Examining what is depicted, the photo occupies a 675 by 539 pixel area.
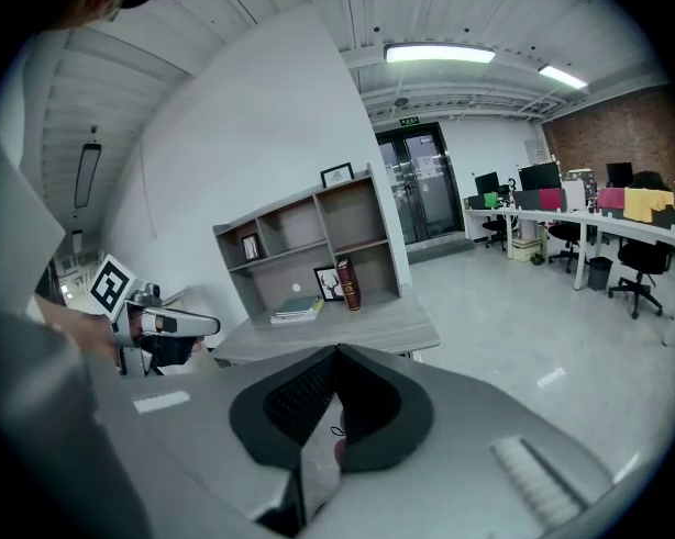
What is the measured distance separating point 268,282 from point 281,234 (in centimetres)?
33.6

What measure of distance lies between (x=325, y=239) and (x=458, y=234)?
144.45 inches

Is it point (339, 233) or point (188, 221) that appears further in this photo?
point (188, 221)

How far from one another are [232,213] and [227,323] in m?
0.902

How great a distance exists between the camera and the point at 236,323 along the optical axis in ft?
3.894

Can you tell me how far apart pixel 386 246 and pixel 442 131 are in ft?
12.493

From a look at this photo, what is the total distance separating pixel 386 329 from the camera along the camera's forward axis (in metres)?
0.592

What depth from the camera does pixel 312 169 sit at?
0.770m

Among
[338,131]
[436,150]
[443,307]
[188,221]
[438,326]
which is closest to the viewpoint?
[338,131]

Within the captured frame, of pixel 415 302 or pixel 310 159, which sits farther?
pixel 310 159

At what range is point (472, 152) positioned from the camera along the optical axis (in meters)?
2.506

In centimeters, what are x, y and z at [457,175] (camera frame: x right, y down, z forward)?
(254.4, -198.4, 276.1)

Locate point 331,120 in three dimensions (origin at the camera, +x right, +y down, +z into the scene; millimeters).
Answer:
(-30, -765, 675)

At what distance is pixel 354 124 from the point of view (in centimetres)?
66.9

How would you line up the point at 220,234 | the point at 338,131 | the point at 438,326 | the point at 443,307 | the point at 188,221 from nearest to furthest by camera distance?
the point at 338,131
the point at 220,234
the point at 188,221
the point at 438,326
the point at 443,307

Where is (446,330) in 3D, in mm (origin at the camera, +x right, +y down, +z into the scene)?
(1008, 572, 1326)

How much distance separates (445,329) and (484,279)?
115.4 centimetres

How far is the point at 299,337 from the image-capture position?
2.285 ft

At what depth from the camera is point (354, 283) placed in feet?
2.654

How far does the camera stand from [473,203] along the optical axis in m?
2.565

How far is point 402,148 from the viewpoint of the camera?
2927 millimetres

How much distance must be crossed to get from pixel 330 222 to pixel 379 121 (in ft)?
10.139

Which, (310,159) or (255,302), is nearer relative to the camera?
(310,159)
